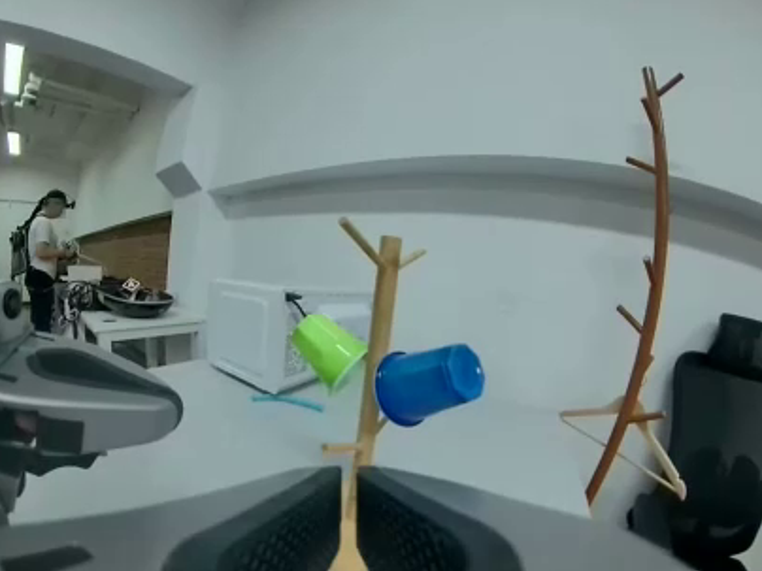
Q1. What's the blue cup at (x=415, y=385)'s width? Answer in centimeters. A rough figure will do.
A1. 5 cm

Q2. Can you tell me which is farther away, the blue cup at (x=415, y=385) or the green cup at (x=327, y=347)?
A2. The green cup

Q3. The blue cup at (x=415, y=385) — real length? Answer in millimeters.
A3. 93 mm

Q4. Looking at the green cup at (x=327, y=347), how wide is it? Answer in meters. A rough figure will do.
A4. 0.05 m

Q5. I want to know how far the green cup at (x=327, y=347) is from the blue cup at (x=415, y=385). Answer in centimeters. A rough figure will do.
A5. 10 cm

